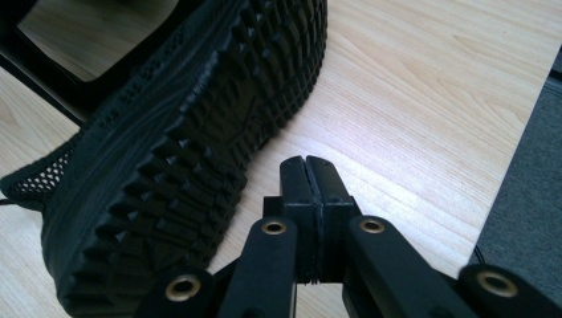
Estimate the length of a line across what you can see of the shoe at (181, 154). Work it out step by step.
Physical size ≈ 22.6 cm
Edge pixels: (49, 271), (325, 29)
Size in pixels = sqrt((325 - 49)^2 + (271 - 29)^2) = 367 px
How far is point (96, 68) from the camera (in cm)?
25.3
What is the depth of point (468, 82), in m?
0.237
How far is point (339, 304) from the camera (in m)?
0.171
